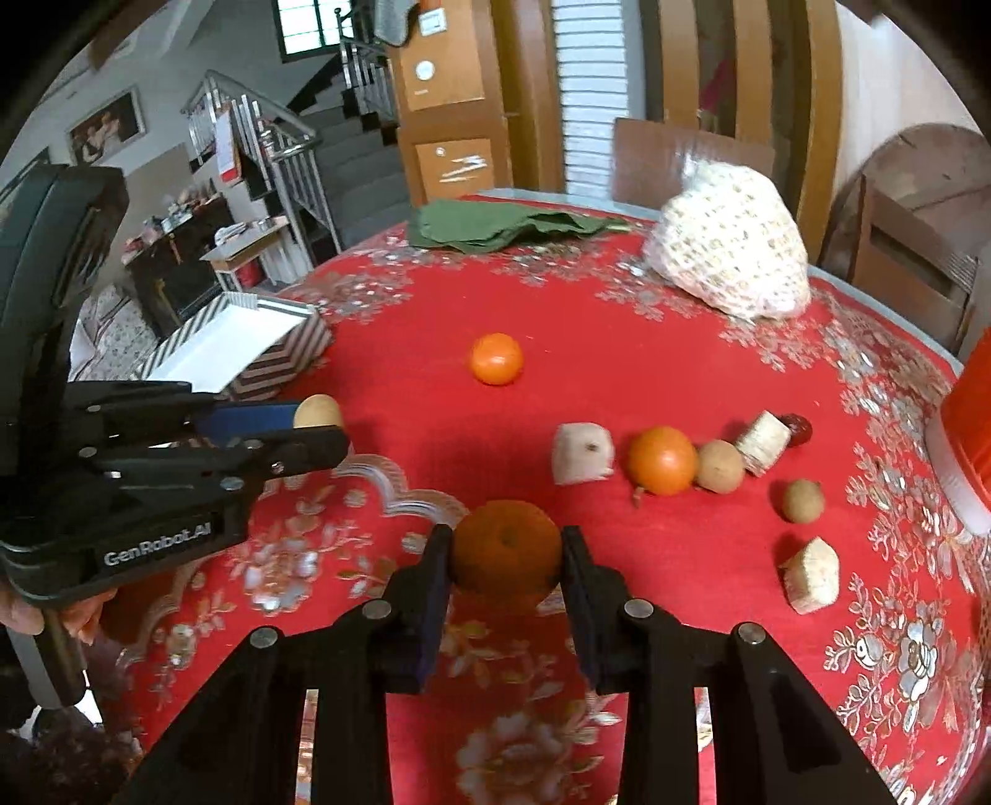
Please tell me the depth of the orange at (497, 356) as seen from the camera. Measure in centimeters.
The orange at (497, 356) sits about 22.0cm away.
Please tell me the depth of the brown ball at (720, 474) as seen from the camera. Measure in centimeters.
The brown ball at (720, 474) sits about 15.9cm away.
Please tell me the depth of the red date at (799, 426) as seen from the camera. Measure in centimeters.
The red date at (799, 426) sits about 17.1cm away.
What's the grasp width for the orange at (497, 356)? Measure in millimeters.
Maybe 32mm.
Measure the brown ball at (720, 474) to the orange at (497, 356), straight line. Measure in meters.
Approximately 0.139m.
